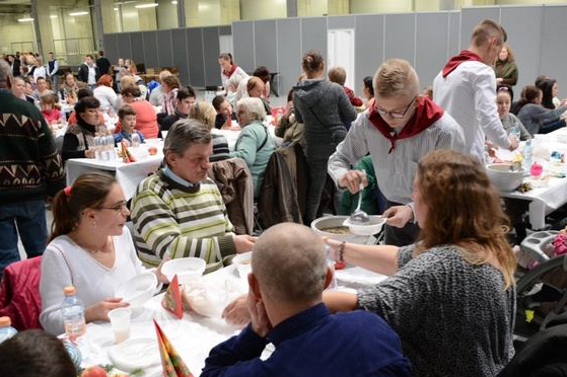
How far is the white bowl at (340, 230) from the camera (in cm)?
259.2
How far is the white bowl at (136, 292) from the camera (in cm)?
207.8
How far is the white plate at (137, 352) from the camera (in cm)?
173.1
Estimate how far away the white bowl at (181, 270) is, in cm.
224.2
